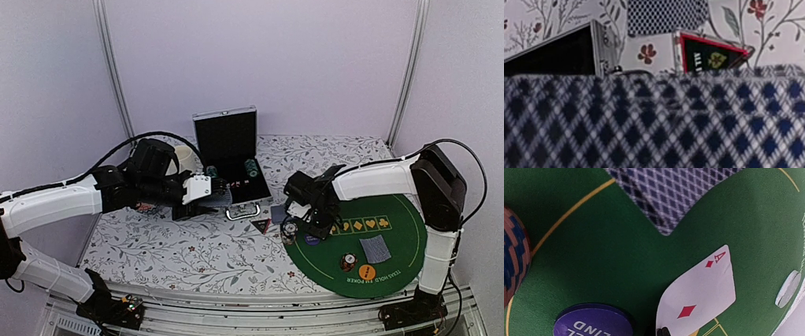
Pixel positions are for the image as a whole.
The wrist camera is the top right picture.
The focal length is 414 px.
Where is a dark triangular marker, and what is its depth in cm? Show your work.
Position in the image: (712, 52)
Opposite edges: (681, 52), (748, 52)
Apparent size = 748 - 681 = 67 px
Physical size ~ 5.2 cm
Distance = focal length * physical size / apparent size = 414 * 5.2 / 67 = 32.1 cm
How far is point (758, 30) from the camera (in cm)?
29.5
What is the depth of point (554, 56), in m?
0.350
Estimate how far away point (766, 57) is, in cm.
28.5
